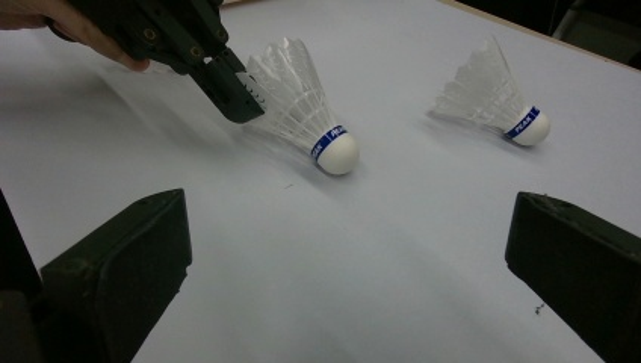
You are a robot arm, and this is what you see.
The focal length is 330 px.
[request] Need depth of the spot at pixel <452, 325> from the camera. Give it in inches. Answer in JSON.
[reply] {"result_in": 5.8}
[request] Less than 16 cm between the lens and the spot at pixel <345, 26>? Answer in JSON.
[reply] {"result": false}
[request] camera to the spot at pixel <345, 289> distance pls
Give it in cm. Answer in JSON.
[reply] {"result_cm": 15.4}
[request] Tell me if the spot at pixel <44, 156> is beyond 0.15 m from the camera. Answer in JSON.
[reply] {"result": true}
